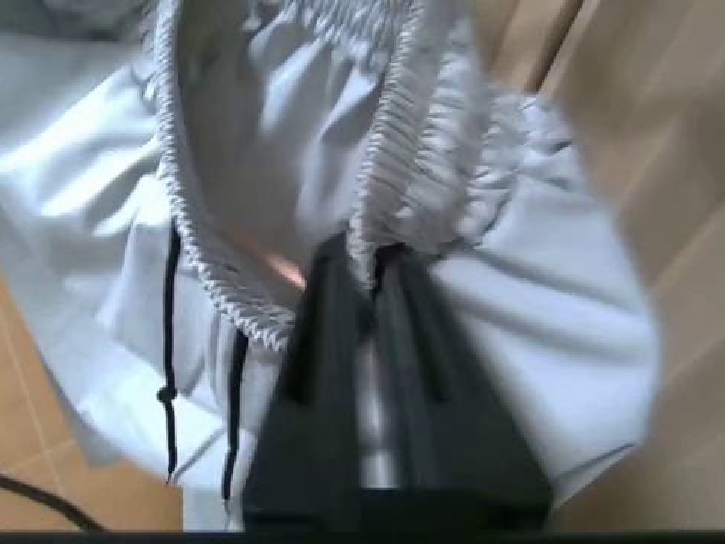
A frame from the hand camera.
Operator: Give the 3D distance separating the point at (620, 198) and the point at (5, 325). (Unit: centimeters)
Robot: About 134 centimeters.
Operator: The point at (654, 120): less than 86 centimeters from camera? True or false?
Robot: True.
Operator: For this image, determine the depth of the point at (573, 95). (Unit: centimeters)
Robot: About 64 centimeters.
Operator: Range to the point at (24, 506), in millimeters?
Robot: About 913 millimeters.
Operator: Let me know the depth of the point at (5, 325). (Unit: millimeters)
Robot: About 1160 millimeters.
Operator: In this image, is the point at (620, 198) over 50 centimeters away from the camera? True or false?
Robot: True.
